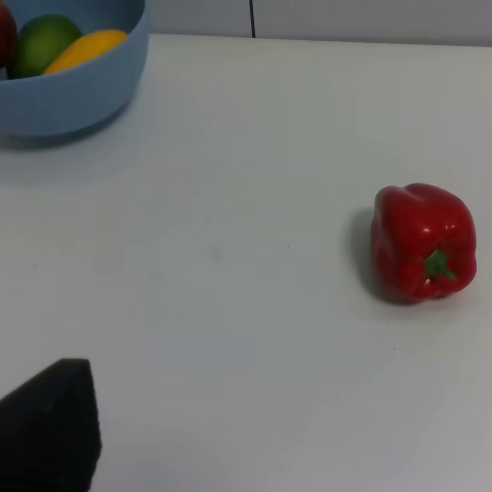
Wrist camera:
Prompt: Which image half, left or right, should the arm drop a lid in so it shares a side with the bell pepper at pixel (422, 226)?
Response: right

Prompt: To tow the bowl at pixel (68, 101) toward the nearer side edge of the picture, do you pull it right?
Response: no

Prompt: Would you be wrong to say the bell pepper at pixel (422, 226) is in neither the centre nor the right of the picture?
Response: yes

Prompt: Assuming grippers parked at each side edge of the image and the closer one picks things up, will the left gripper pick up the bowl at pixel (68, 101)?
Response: yes

